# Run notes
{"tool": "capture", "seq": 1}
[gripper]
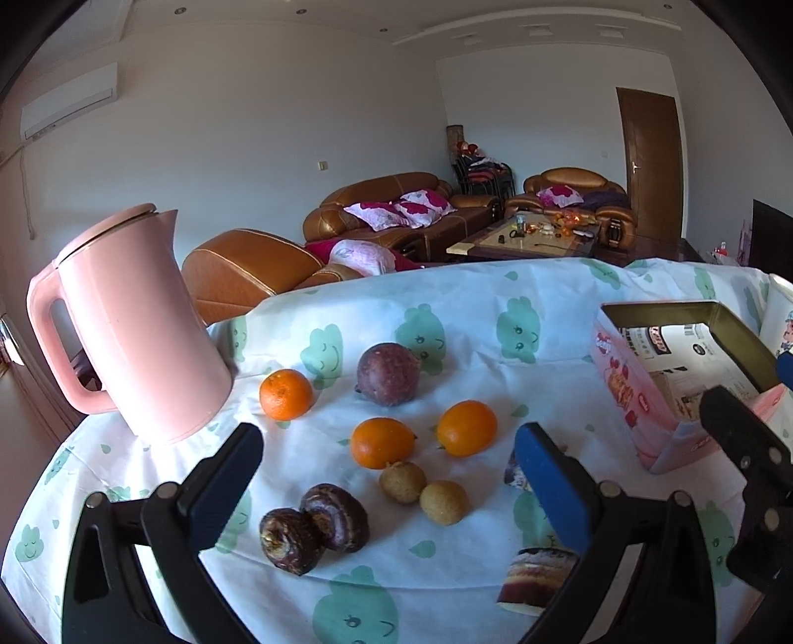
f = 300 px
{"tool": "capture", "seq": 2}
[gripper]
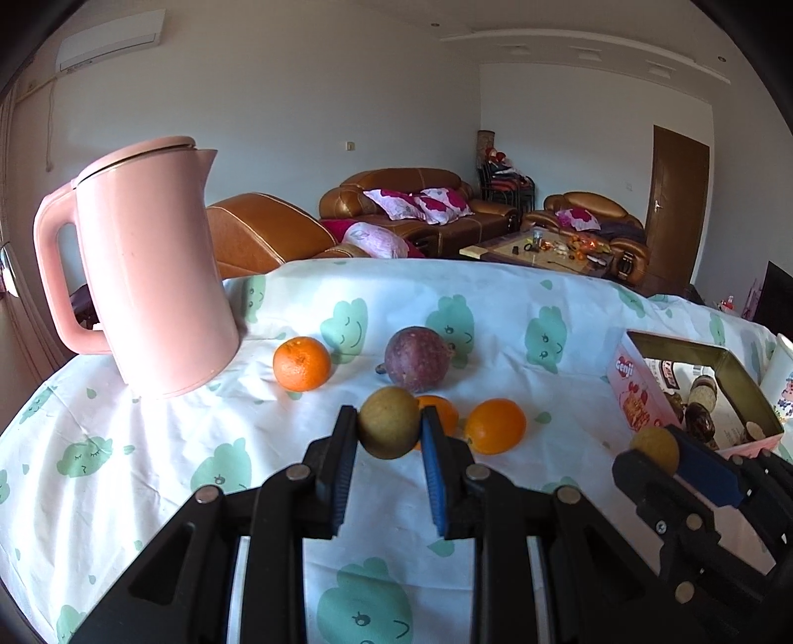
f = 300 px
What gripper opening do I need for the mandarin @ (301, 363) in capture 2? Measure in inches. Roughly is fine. 2 inches
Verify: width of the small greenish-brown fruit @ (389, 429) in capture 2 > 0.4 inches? yes
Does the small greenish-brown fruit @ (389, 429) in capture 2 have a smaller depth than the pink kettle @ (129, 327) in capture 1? yes
